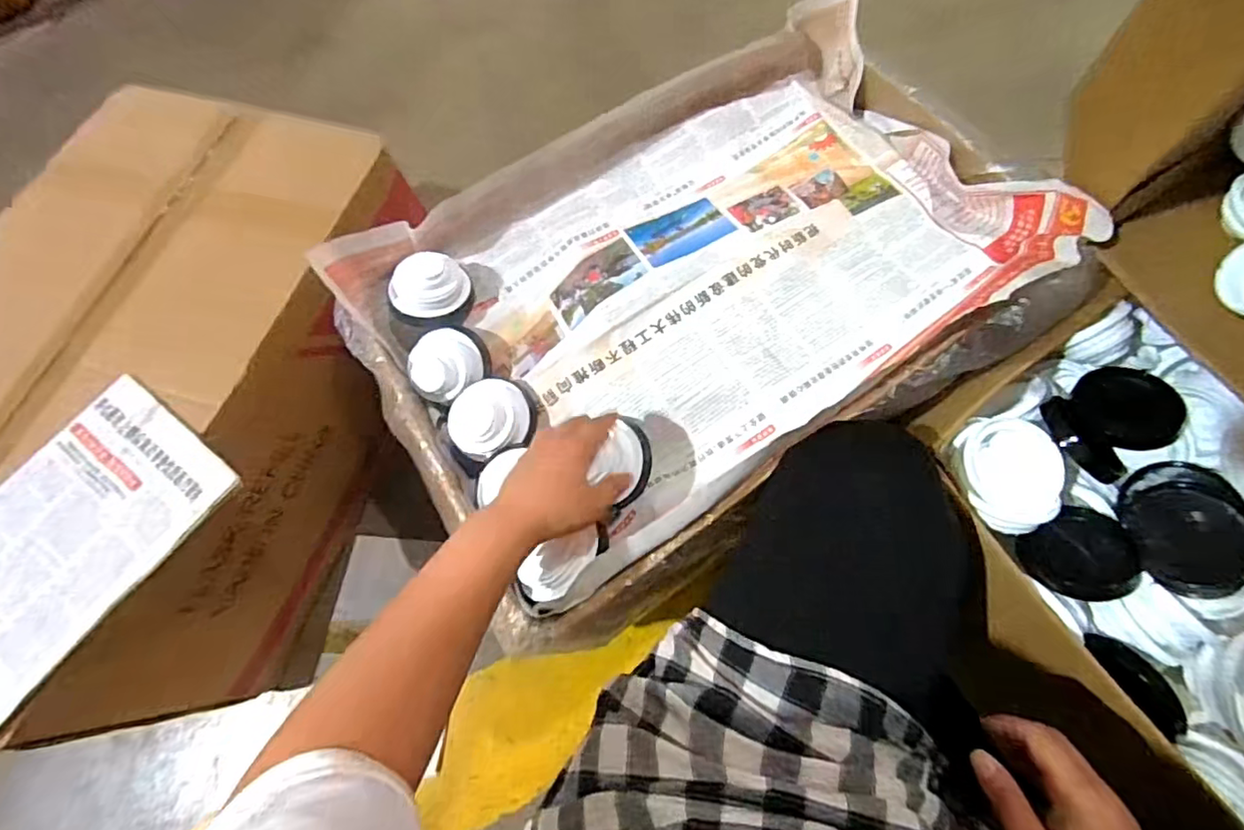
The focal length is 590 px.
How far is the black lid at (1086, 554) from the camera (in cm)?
50.8
